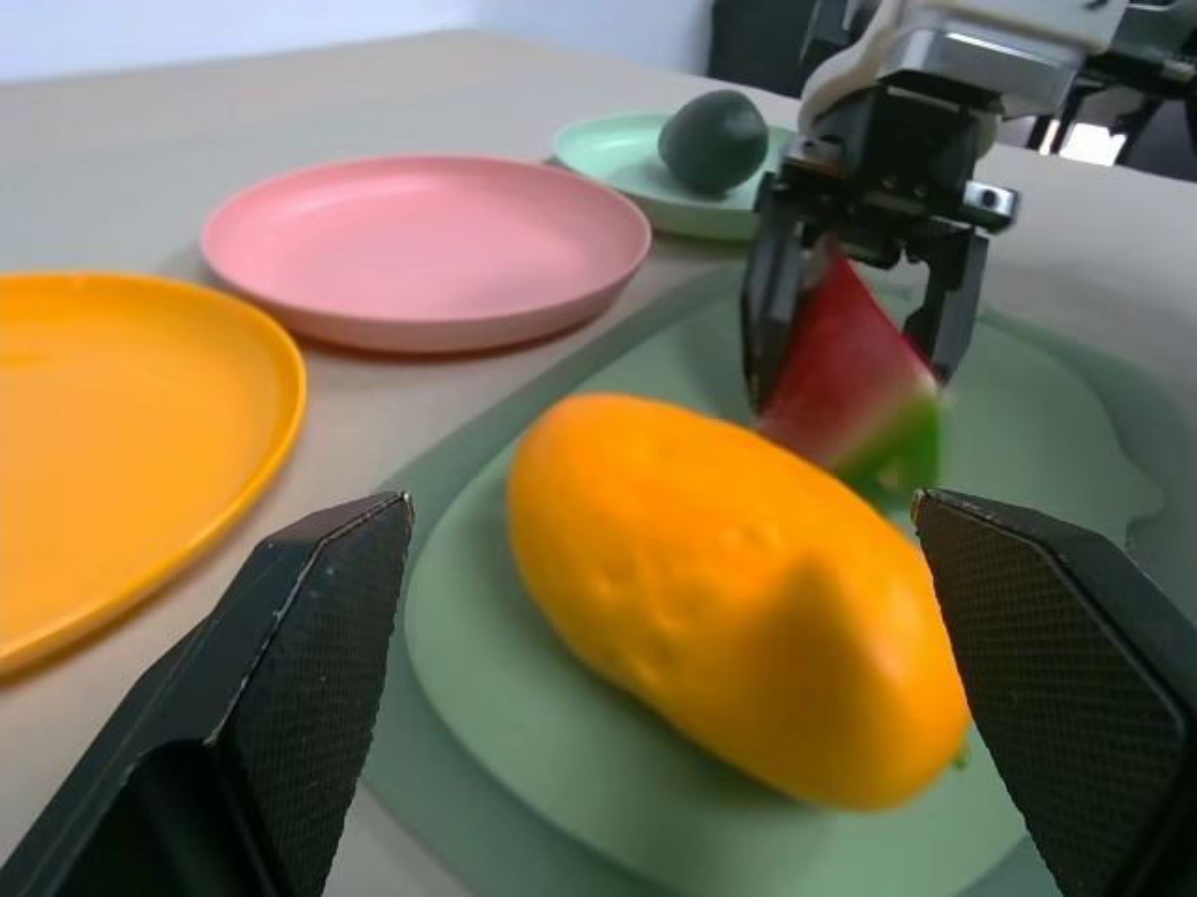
> Am I right that the dark green avocado is wider than 0.1 meters? True or false?
False
> How far away from the viewer does the dark green avocado sit? Answer in m.
0.387 meters
